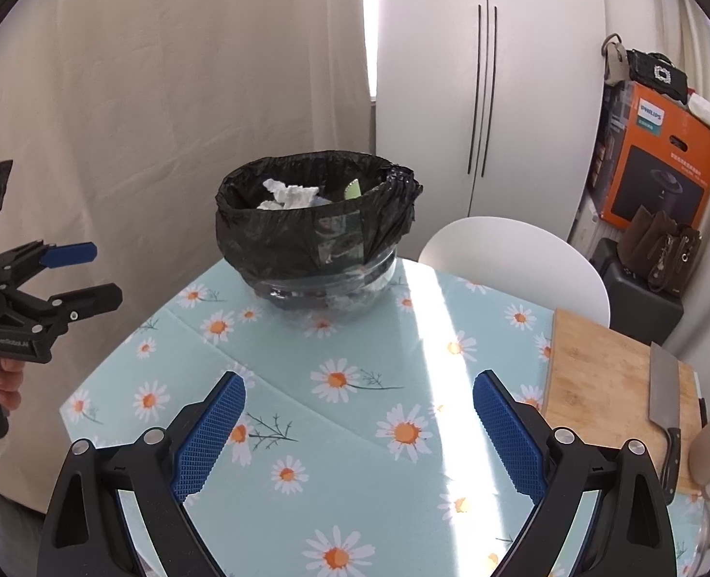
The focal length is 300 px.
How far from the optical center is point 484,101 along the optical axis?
0.954 metres

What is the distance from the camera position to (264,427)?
297 mm

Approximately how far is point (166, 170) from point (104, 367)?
448 mm

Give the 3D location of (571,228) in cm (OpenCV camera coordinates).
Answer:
(96.5, -27.3, 105.1)

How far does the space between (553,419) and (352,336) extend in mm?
281

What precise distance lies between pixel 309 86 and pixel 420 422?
1010 mm

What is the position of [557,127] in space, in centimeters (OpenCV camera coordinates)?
(80.5, -64.2, 84.9)

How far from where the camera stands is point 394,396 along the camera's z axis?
1.066 feet

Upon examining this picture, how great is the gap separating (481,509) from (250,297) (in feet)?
1.424

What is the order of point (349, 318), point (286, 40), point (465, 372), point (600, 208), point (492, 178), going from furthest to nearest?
point (492, 178) → point (600, 208) → point (286, 40) → point (349, 318) → point (465, 372)

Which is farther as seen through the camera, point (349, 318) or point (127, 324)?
point (127, 324)

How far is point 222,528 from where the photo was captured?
20.2 cm

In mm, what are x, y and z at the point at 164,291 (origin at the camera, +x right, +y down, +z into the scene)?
(-486, 6, 650)

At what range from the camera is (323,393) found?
331 millimetres

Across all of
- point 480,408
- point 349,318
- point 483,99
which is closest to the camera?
point 480,408

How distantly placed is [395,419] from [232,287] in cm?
34.3

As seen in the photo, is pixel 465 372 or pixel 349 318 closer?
pixel 465 372

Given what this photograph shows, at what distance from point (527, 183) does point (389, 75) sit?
2.532ft

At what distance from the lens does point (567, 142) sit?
0.861 metres

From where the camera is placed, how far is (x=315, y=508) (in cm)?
22.9

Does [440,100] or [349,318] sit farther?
[440,100]

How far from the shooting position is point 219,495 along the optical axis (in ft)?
0.757

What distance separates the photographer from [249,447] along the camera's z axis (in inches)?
10.90
